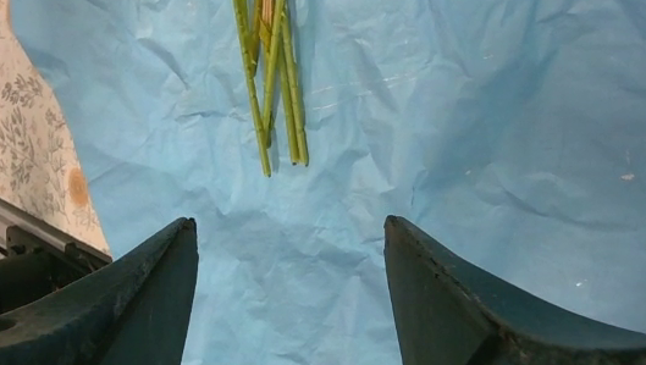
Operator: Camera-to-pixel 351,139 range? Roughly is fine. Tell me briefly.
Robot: Close to 308 millimetres.
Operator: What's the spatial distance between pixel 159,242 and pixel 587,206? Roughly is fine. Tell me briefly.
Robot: Around 166 millimetres, point to point.
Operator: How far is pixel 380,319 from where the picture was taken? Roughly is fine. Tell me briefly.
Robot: 289 millimetres from the camera.
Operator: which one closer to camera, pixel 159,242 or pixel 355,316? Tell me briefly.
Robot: Should be pixel 159,242.
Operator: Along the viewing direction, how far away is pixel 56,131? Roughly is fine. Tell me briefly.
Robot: 528 millimetres.
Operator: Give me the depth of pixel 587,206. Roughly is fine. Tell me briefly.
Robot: Somewhere near 209 millimetres.
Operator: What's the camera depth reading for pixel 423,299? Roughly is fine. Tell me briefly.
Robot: Depth: 108 millimetres.
